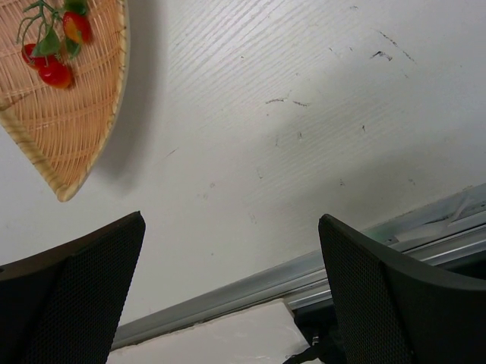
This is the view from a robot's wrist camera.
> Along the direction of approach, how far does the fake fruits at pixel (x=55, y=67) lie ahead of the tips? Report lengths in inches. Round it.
7 in.
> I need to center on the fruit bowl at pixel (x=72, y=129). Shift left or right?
Left.
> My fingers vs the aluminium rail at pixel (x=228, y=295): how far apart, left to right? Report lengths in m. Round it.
Left 0.01 m.
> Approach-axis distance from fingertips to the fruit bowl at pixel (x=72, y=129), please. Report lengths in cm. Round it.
15 cm.
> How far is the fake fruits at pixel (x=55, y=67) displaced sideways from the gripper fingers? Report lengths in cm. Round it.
Left 17 cm.
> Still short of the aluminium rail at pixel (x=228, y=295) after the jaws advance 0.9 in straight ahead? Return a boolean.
True
